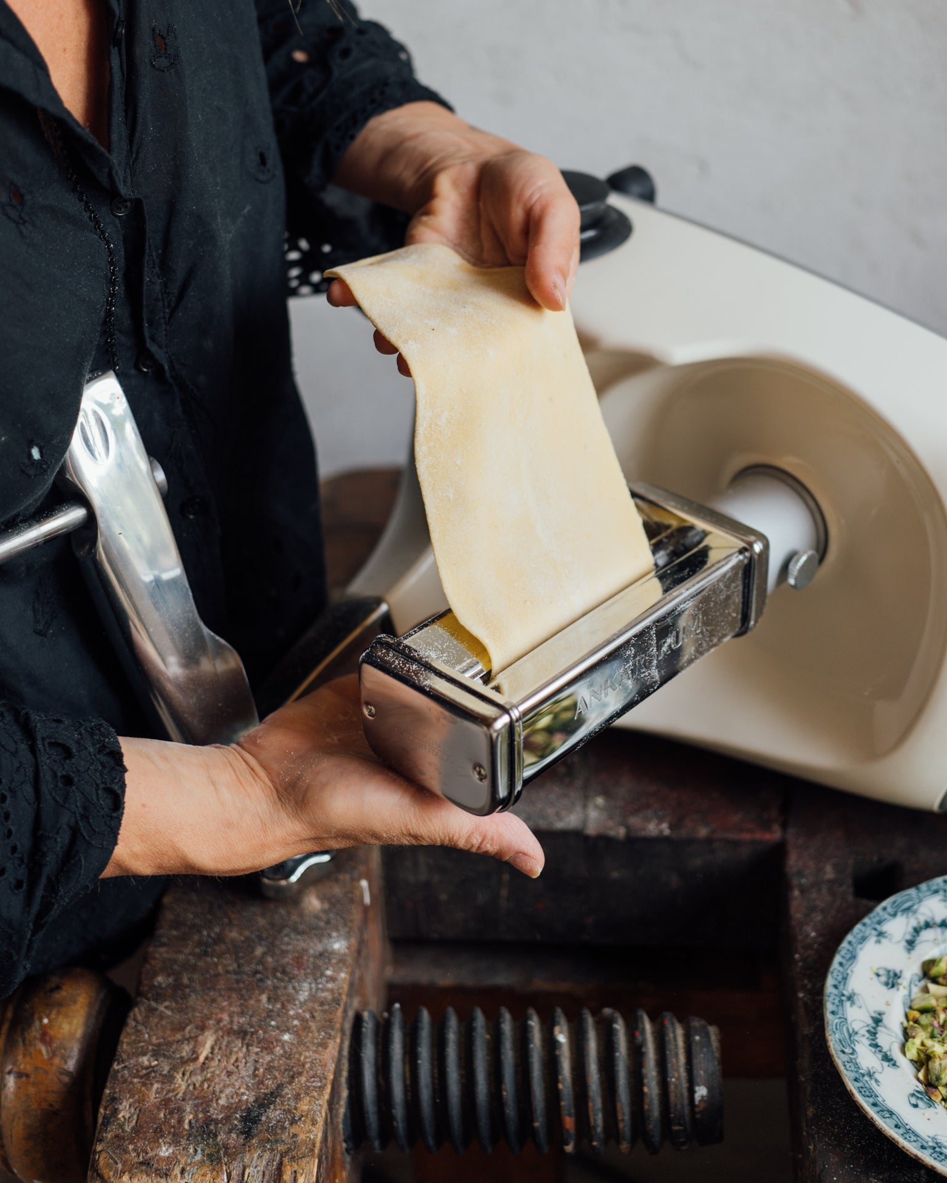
End to end, the pasta roller attachment spans about 23.9 cm.
At its longest, the polished metal lever measures roughly 19.4 cm.
Measured from the camera, the polished metal lever is 87.0 cm away.
